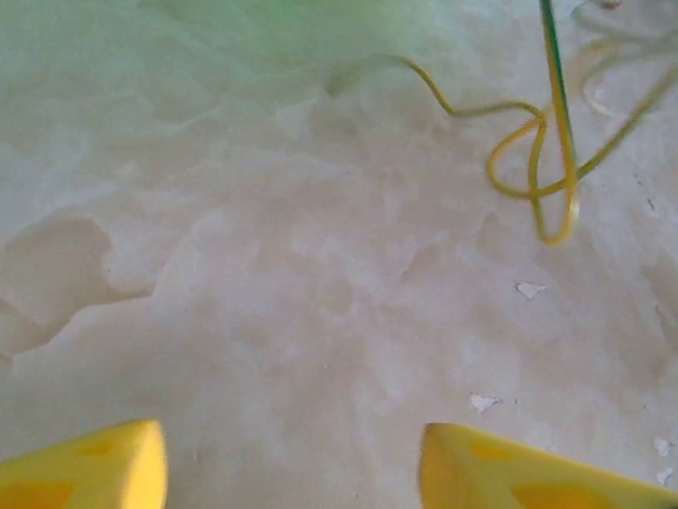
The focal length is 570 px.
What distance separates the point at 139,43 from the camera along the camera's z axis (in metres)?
0.16

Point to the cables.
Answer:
(555,233)

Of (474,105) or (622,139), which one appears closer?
(474,105)

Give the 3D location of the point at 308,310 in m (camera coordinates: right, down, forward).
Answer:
(-0.009, 0.016, 0.156)

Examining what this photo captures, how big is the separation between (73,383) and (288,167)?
0.09m

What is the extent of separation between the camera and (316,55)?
20.3 cm

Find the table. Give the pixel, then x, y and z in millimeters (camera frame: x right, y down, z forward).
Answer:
[198, 255], at (-37, 0, 146)

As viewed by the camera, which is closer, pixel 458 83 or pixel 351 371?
pixel 351 371

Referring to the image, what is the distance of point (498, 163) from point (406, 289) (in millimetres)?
83

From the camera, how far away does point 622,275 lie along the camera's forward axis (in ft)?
0.80

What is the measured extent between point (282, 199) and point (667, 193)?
0.22m

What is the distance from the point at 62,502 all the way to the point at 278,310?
8.6cm

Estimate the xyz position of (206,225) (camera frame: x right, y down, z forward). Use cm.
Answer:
(-3.6, -0.8, 15.1)

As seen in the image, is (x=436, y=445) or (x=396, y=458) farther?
(x=396, y=458)

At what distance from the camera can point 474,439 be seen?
8.7cm

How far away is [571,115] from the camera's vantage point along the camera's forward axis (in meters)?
0.28

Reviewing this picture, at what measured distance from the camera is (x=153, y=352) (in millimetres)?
130

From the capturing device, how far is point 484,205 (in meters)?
0.21

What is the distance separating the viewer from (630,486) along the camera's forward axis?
7.4 cm
